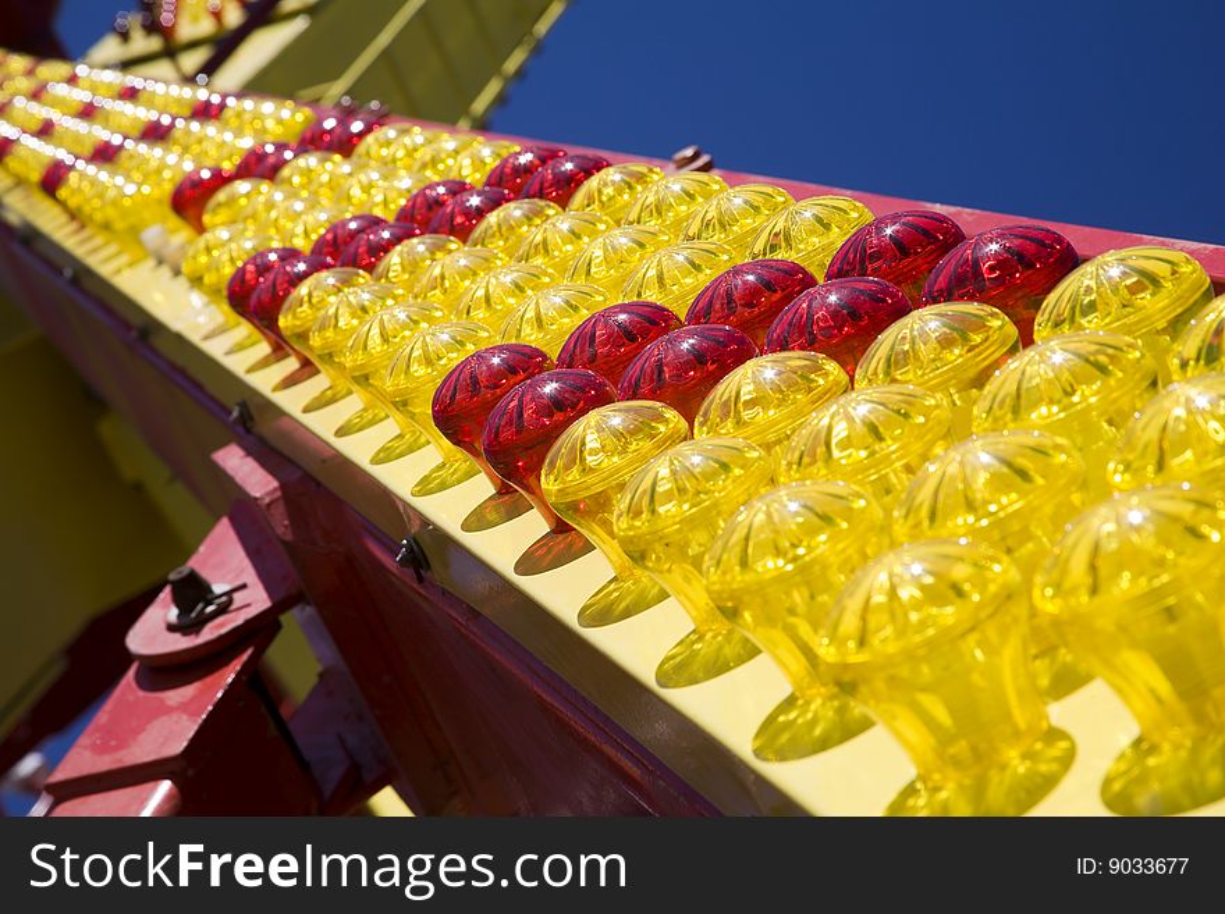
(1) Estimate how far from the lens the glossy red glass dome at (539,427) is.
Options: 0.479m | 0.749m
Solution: 0.749m
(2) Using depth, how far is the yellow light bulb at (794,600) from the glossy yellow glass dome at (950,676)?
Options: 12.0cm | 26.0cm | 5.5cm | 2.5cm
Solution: 5.5cm
